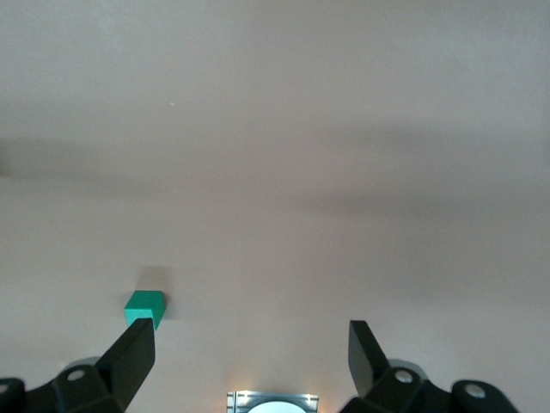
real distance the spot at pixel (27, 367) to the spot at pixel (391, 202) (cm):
78
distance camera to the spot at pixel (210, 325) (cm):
63
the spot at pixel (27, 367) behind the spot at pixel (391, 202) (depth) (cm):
14
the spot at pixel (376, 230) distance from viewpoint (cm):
55
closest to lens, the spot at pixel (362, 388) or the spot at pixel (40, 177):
spot at pixel (362, 388)
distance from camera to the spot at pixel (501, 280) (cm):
59
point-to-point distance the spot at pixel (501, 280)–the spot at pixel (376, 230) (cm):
26
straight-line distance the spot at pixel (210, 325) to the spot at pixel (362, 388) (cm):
55
